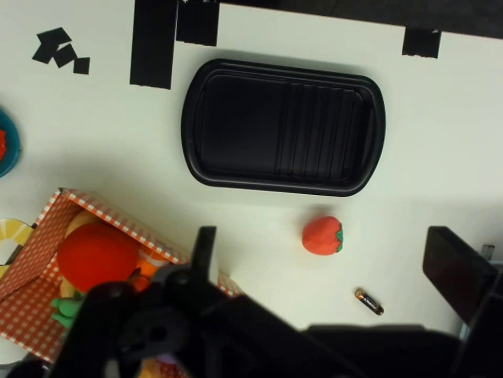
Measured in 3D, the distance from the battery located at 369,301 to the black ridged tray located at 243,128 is twelve inches.
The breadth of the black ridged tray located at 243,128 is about six inches.
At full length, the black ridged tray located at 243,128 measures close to ten inches.
